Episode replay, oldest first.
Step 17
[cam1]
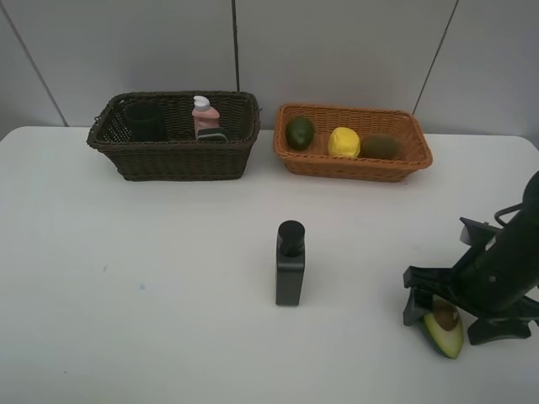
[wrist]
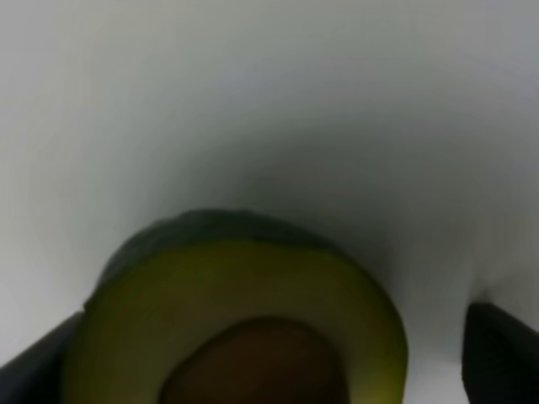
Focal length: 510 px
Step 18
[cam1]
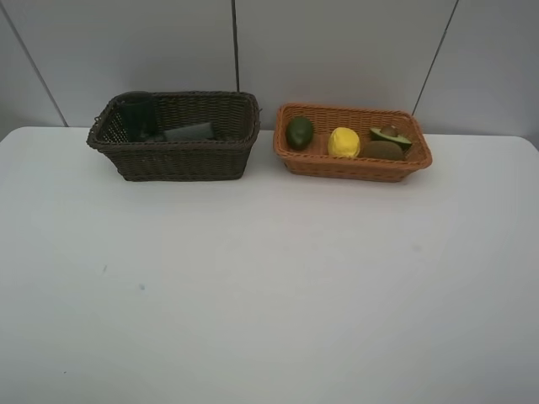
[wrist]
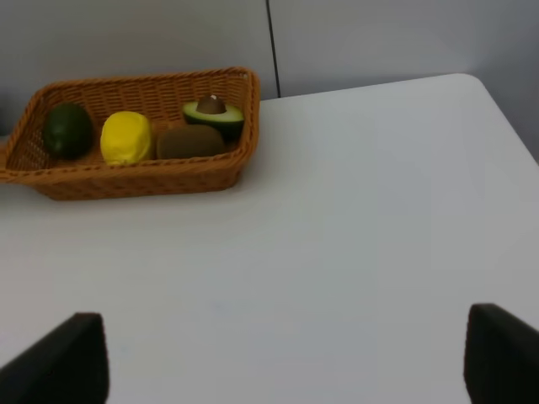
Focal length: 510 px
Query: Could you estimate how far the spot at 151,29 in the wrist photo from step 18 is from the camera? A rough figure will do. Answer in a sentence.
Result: Relative to the camera, the spot at 151,29 in the wrist photo from step 18 sits at a depth of 68 centimeters.
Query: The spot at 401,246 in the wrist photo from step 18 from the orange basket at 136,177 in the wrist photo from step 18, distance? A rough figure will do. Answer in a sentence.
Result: The distance separating the spot at 401,246 in the wrist photo from step 18 and the orange basket at 136,177 in the wrist photo from step 18 is roughly 30 centimeters.
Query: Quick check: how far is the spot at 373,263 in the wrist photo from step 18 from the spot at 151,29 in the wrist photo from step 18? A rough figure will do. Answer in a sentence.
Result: The spot at 373,263 in the wrist photo from step 18 and the spot at 151,29 in the wrist photo from step 18 sit about 43 centimeters from each other.
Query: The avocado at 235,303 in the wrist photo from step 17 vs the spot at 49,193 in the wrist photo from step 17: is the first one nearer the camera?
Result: yes
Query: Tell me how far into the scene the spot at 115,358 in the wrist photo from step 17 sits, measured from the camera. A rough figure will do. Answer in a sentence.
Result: The scene depth at the spot at 115,358 in the wrist photo from step 17 is 9 centimeters.
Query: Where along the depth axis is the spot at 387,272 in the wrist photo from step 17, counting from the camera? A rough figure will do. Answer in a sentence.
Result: The spot at 387,272 in the wrist photo from step 17 is at a depth of 12 centimeters.
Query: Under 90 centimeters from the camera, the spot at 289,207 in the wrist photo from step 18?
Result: yes
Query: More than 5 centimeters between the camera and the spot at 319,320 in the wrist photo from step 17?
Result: yes
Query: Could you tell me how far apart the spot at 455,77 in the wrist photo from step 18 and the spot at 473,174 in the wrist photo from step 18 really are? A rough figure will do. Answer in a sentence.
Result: The 3D distance between the spot at 455,77 in the wrist photo from step 18 and the spot at 473,174 in the wrist photo from step 18 comes to 20 centimeters.
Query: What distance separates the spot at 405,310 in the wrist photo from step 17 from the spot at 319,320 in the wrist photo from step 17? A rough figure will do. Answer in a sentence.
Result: The 3D distance between the spot at 405,310 in the wrist photo from step 17 and the spot at 319,320 in the wrist photo from step 17 comes to 4 centimeters.
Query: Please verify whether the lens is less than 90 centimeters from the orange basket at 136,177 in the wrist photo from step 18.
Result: yes
